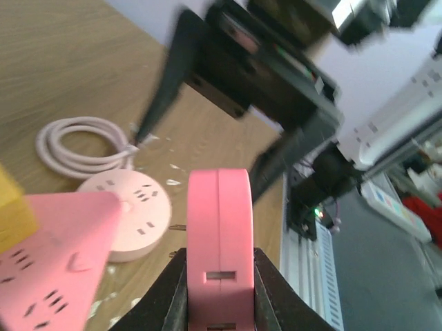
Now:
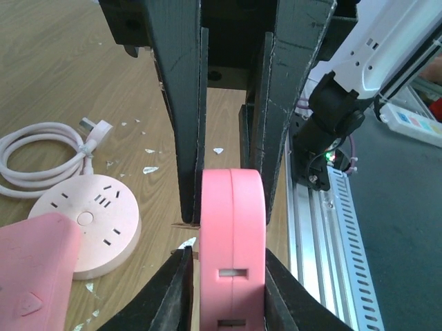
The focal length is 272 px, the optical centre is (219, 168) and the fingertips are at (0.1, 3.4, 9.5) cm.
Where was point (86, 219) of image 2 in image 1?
[125, 208]
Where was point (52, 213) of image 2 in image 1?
[106, 192]
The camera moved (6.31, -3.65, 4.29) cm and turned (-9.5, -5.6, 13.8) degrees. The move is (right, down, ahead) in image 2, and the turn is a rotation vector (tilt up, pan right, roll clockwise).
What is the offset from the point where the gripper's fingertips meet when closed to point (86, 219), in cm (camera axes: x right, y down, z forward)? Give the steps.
In image 1: (125, 208)
Lens distortion: small
Without the rotation = (125, 208) rotated by (9.5, 5.6, -13.8) degrees = (161, 180)
Shift in x = 161 - 86 = 75 px
Pixels from centre = 161 - 219 = -58 px
Depth = (focal length * move right - pixels from centre * move ahead) / shift = (272 * 6.31 - (-58) * 4.29) / 75 = (1716.32 - (-248.82)) / 75 = 1965.14 / 75 = 26.2 cm
Right of the camera: about -13.0 cm
Down from the camera: about 5.0 cm
Offset = (right, down, depth) - fingertips = (-13.0, 5.0, 26.2) - (0.1, 3.4, 9.5) = (-13.1, 1.6, 16.7) cm
Between the fingers? no
